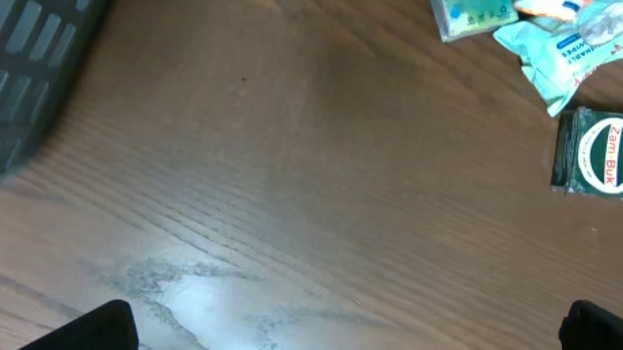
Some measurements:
How far from the camera would you say pixel (239, 65) is? In cm, please. Answer: 31.6
What is the distance between the camera and pixel (86, 170)? In cm, please. Answer: 31.4
What is the true 3D distance from pixel (197, 296) to pixel (334, 244)? In cm, please. Answer: 10.4
What's the distance to pixel (451, 171) from the camera position? In cm, please. Answer: 32.5
Estimate how far pixel (86, 170) lies from pixel (544, 48) in the physical scene. In cm, please. Answer: 32.8
